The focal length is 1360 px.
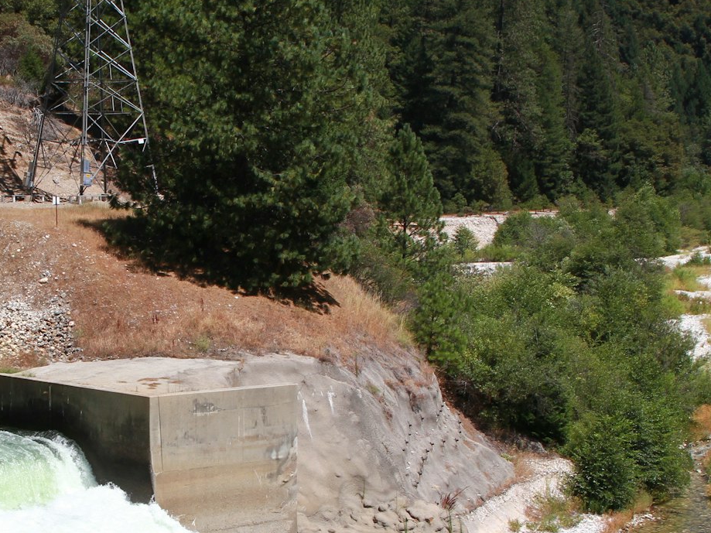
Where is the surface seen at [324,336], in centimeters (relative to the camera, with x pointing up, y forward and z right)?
(-148, 2917, -66)

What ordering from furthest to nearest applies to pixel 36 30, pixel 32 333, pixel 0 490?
pixel 36 30
pixel 32 333
pixel 0 490

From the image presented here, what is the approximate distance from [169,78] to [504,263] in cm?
2924

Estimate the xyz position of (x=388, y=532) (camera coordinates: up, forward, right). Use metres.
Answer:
(-4.83, 24.79, 0.60)

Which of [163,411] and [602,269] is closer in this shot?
[163,411]

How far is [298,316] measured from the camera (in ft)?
97.2

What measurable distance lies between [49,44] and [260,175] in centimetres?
3092

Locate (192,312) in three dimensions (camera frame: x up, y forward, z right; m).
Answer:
(-0.95, 28.52, -3.43)

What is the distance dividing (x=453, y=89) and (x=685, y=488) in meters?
52.4

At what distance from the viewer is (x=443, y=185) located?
8096cm

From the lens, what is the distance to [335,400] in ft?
89.3

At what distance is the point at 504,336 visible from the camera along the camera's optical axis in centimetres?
3287

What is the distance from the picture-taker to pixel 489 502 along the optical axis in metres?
28.4

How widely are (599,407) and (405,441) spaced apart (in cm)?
617

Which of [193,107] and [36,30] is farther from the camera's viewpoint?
[36,30]

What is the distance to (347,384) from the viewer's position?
27.9 metres

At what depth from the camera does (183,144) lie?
2974 centimetres

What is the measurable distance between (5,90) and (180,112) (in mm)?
26207

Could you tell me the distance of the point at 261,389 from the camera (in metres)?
24.0

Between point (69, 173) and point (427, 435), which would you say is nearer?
point (427, 435)

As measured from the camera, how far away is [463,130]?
8124 centimetres

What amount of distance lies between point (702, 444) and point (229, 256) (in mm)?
12785

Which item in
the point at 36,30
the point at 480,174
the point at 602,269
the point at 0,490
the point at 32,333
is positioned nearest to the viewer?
the point at 0,490
